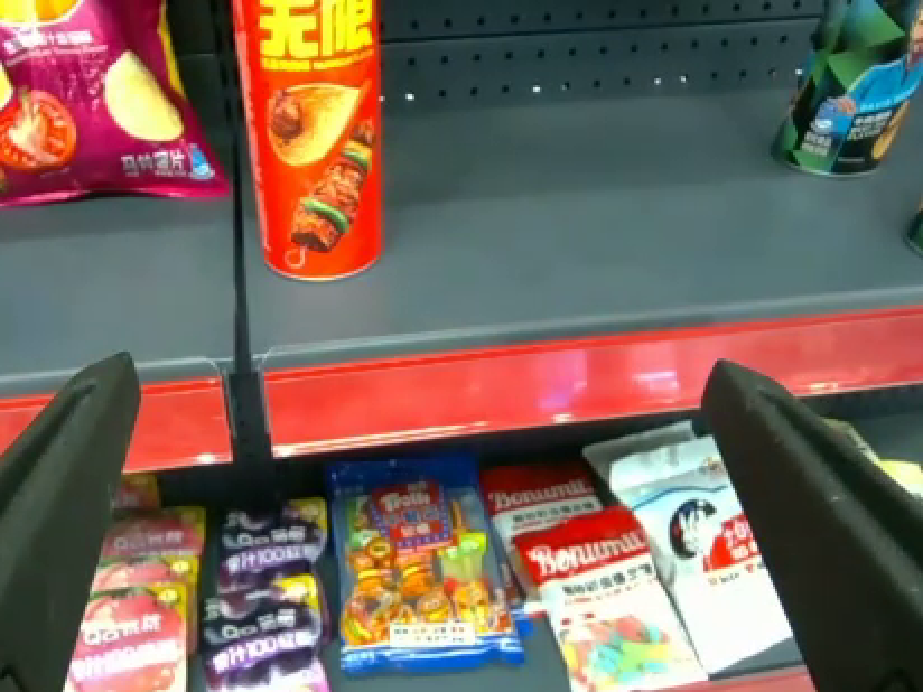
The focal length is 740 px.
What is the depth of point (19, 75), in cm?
41.1
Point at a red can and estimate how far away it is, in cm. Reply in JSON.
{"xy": [310, 52], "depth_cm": 31.2}
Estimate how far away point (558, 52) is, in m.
0.552
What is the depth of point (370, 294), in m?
0.369
